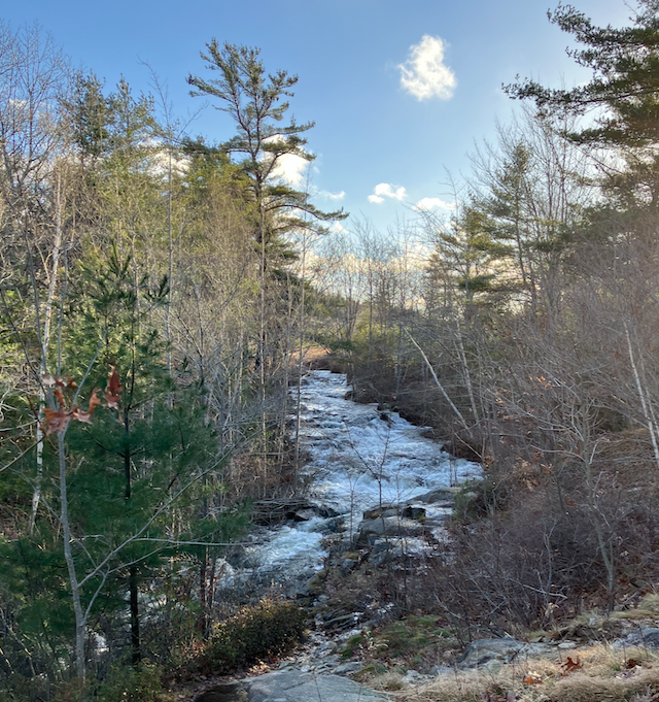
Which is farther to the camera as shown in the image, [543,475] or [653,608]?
[543,475]

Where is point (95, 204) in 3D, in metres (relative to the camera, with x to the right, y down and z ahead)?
(-4.63, -2.89, 9.66)

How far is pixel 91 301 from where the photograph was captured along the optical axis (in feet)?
17.1

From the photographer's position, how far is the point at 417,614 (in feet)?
20.1

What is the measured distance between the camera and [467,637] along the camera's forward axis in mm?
5102

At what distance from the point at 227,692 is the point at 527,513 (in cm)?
472

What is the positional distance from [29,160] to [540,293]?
1047cm

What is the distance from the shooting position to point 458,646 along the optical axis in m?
4.92

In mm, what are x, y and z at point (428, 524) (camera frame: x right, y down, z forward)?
(1956, 3405, 9609)

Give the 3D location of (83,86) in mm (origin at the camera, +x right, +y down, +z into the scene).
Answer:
(-6794, -7321, 13508)

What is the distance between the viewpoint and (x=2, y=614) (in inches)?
204

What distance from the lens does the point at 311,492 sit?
12742 millimetres

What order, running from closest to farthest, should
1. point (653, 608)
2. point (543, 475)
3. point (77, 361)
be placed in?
1. point (653, 608)
2. point (77, 361)
3. point (543, 475)

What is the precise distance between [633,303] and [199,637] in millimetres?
7963

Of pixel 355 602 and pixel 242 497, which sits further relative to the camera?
pixel 242 497

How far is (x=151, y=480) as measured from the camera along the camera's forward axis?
5359mm

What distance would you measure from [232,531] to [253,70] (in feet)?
52.4

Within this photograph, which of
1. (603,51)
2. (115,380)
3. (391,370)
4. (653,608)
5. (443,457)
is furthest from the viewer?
(391,370)

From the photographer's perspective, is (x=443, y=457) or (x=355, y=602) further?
(x=443, y=457)

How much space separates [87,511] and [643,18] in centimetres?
1295

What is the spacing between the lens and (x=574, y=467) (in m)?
8.59

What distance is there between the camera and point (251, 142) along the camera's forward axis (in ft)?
56.7

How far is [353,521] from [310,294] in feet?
24.6
